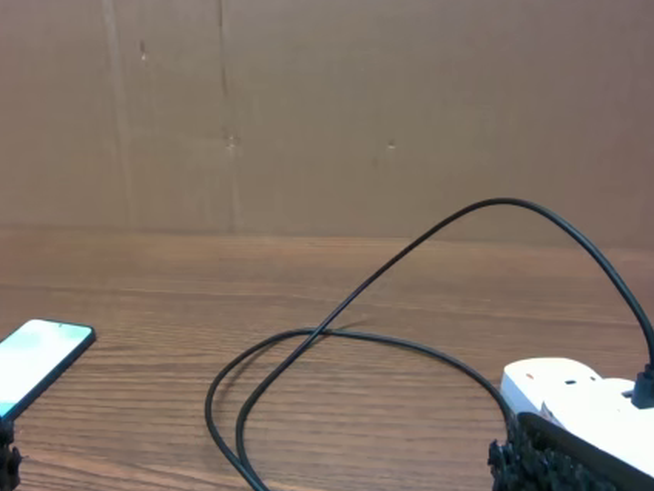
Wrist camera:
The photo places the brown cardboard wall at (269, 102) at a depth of 59 cm.
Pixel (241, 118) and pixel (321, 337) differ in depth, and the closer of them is pixel (321, 337).
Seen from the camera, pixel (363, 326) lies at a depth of 46 cm.
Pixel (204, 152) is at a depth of 62 cm.
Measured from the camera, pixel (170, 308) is 48 cm away.
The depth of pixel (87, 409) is 35 cm.
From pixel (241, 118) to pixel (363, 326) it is 30 cm.
